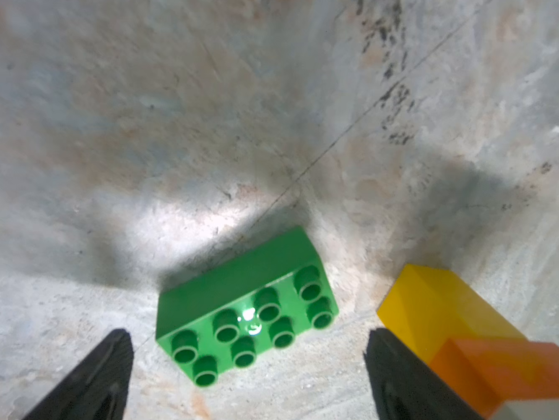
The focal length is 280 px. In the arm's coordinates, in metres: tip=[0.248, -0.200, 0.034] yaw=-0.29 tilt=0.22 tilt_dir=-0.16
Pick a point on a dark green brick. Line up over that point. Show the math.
Dark green brick: pixel (246, 310)
Going straight down, the gripper lands at: (244, 317)
Offset right in the picture ≈ 0.001 m
Offset up in the picture ≈ 0.003 m
Picture right, in the arm's axes = (cos(yaw), sin(yaw)) = (cos(-0.29), sin(-0.29)) = (0.958, -0.286)
Picture up, in the arm's axes = (-sin(yaw), cos(yaw)) = (0.286, 0.958)
Move = offset right * picture right + offset up * picture up = 0.001 * (0.958, -0.286) + 0.003 * (0.286, 0.958) = (0.002, 0.003) m
New position = tip + move = (0.248, -0.200) + (0.002, 0.003) = (0.250, -0.197) m
Length of the move = sqrt(0.002^2 + 0.003^2) = 0.004 m
Lined up to begin with (within 0.02 m)? 0.004 < 0.02, so yes
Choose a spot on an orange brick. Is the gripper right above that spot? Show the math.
Orange brick: pixel (505, 371)
Going straight down, the gripper lands at: (244, 317)
Offset right in the picture ≈ 0.080 m
Offset up in the picture ≈ -0.005 m
Picture right, in the arm's axes = (cos(yaw), sin(yaw)) = (cos(-0.29), sin(-0.29)) = (0.958, -0.286)
Picture up, in the arm's axes = (-sin(yaw), cos(yaw)) = (0.286, 0.958)
Move = offset right * picture right + offset up * picture up = 0.080 * (0.958, -0.286) + (-0.005) * (0.286, 0.958) = (0.075, -0.028) m
New position = tip + move = (0.248, -0.200) + (0.075, -0.028) = (0.323, -0.228) m
Length of the move = sqrt(0.075^2 + (-0.028)^2) = 0.080 m
Lined up (within 0.02 m)? 0.080 >= 0.02, so no
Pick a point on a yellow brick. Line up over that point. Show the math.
Yellow brick: pixel (418, 305)
Going straight down, the gripper lands at: (244, 317)
Offset right in the picture ≈ 0.079 m
Offset up in the picture ≈ -0.014 m (measured in the arm's xy plane; from this camera angle, the point appears above the landing spot)
Picture right, in the arm's axes = (cos(yaw), sin(yaw)) = (cos(-0.29), sin(-0.29)) = (0.958, -0.286)
Picture up, in the arm's axes = (-sin(yaw), cos(yaw)) = (0.286, 0.958)
Move = offset right * picture right + offset up * picture up = 0.079 * (0.958, -0.286) + (-0.014) * (0.286, 0.958) = (0.072, -0.036) m
New position = tip + move = (0.248, -0.200) + (0.072, -0.036) = (0.320, -0.236) m
Length of the move = sqrt(0.072^2 + (-0.036)^2) = 0.080 m
Lined up to begin with (within 0.02 m)? 0.080 >= 0.02, so no
